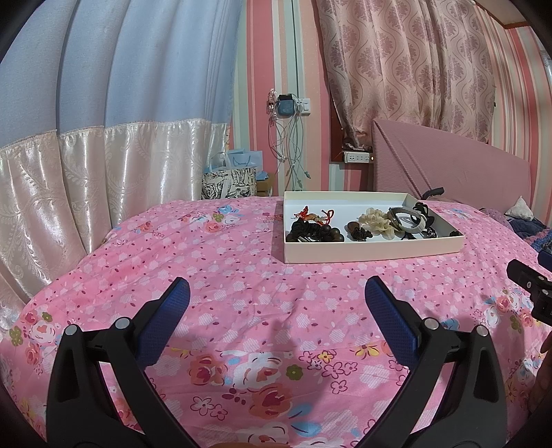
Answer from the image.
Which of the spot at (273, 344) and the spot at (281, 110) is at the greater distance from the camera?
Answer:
spot at (281, 110)
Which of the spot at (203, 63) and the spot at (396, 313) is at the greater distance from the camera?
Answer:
spot at (203, 63)
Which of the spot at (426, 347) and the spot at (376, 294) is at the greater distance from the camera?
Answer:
spot at (376, 294)
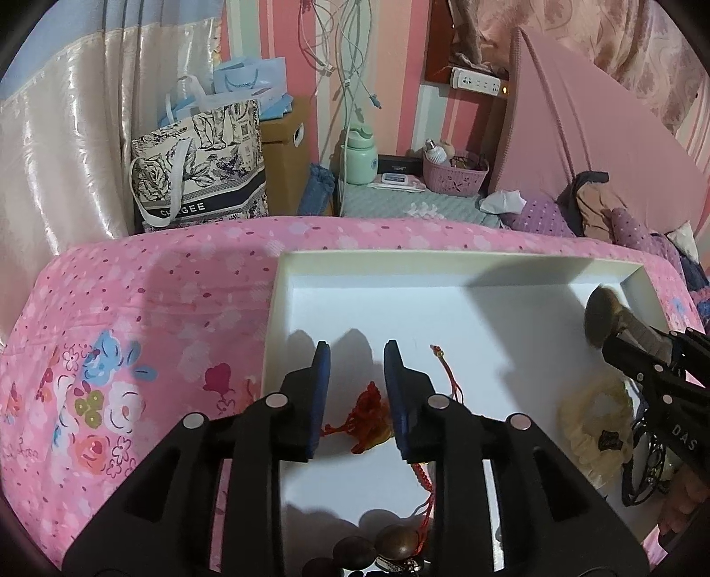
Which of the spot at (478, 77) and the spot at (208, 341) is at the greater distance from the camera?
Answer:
spot at (478, 77)
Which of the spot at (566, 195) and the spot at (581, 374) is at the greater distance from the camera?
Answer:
spot at (566, 195)
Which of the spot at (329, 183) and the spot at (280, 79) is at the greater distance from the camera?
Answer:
spot at (329, 183)
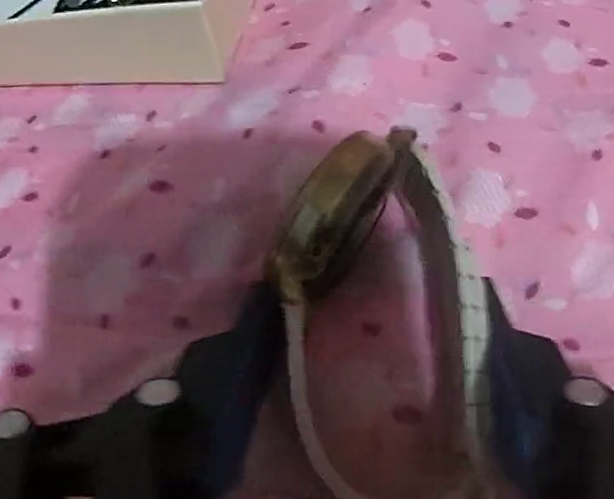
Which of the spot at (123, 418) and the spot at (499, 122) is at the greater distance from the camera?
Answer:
spot at (499, 122)
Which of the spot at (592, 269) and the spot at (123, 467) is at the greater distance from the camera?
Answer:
spot at (592, 269)
